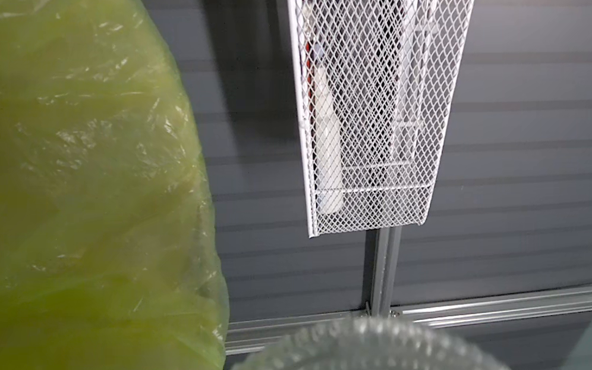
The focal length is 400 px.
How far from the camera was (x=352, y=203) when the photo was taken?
356 mm

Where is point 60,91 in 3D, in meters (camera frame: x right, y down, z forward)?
(-0.097, -0.038, 0.190)

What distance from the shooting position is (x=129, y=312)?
0.830 feet

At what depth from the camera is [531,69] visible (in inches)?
15.00

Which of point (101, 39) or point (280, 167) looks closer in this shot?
point (101, 39)

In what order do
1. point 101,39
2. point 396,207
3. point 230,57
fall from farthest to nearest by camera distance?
point 230,57, point 396,207, point 101,39

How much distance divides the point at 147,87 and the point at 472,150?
38.0cm

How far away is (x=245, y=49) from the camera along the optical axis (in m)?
0.383

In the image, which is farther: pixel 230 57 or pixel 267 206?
pixel 267 206

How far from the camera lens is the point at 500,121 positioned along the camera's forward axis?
0.429 metres

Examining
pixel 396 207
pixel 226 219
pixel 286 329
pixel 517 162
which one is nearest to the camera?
pixel 396 207

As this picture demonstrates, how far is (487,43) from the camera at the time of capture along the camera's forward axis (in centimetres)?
36.5

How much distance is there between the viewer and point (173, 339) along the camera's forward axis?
25.6cm

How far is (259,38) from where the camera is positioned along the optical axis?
37.5cm

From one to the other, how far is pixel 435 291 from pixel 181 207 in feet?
1.822

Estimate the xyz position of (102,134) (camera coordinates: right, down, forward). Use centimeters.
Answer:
(-9.0, -2.3, 21.3)

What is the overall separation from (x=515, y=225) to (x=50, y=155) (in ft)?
1.869

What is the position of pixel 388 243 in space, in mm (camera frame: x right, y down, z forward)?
(135, 78, 557)

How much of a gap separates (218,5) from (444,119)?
216mm

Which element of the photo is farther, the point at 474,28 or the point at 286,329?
the point at 286,329

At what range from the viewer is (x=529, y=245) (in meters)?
0.593

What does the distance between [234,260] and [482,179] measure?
1.204ft

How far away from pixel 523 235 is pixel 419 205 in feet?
1.155
